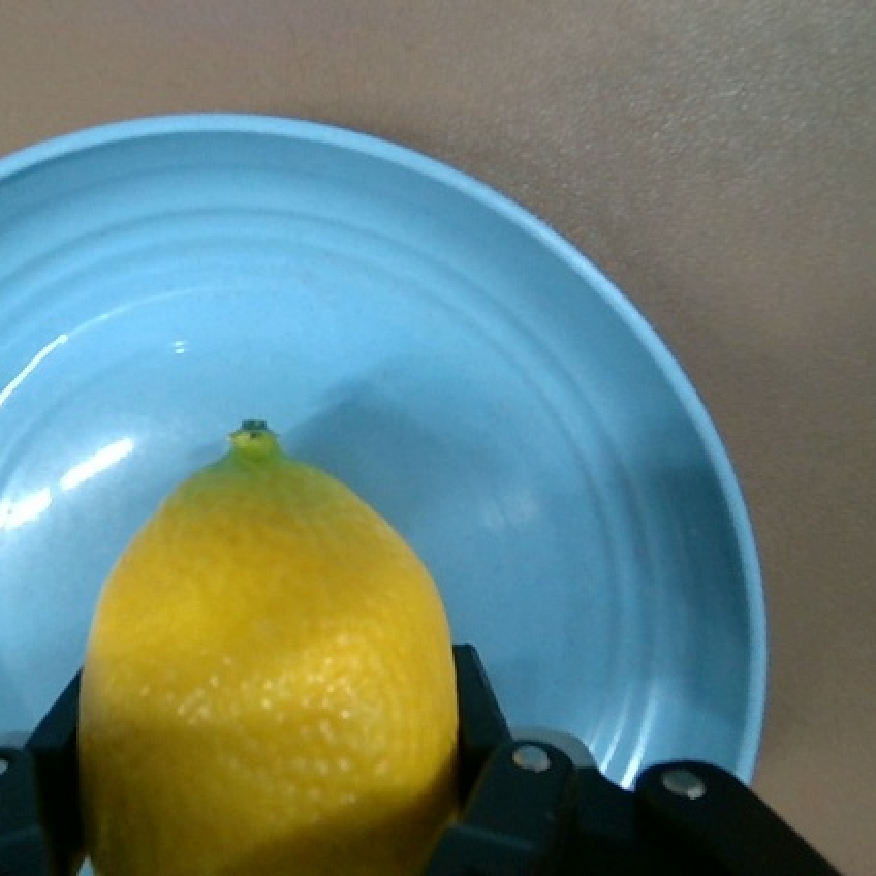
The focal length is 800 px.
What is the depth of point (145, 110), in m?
0.165
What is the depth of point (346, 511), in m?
0.133
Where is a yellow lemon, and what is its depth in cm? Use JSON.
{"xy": [273, 678], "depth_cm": 11.0}
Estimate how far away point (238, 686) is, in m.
0.110
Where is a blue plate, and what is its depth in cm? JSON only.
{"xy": [540, 383], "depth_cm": 15.6}
